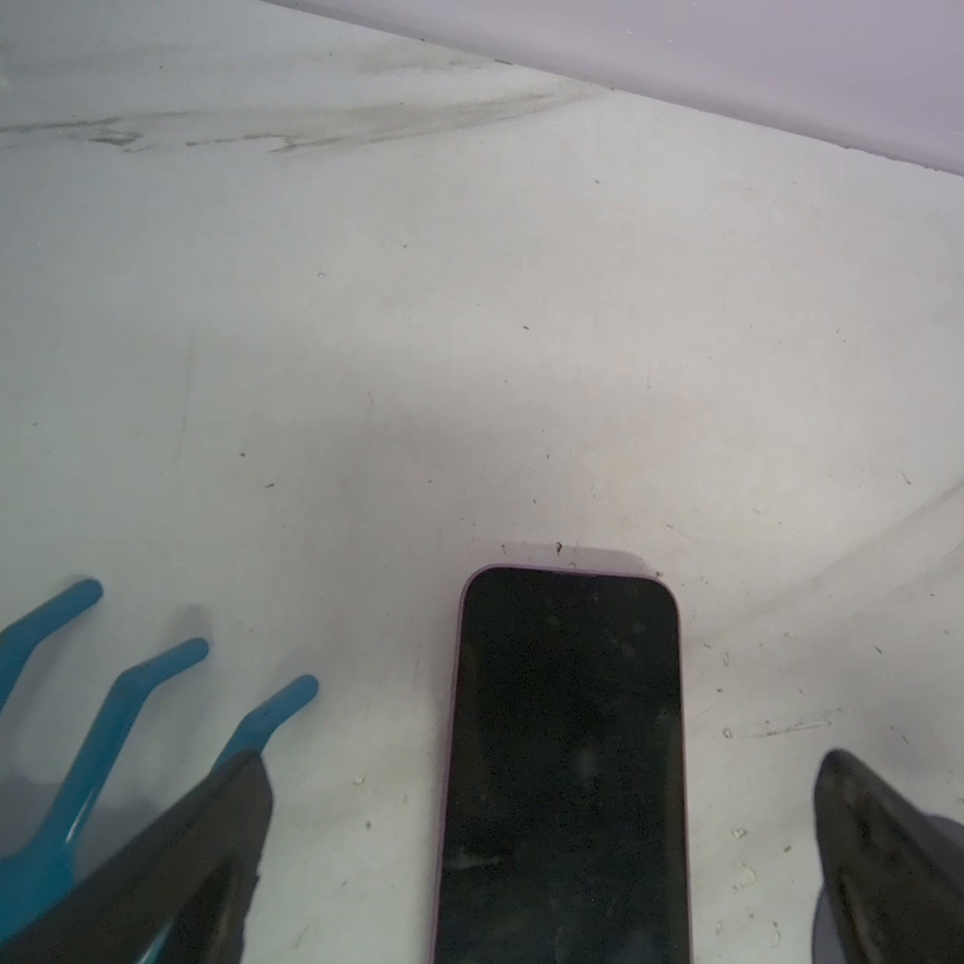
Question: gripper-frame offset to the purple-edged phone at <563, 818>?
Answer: 0.4 cm to the right, 6.3 cm down, 3.4 cm forward

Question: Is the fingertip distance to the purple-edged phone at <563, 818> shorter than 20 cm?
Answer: Yes

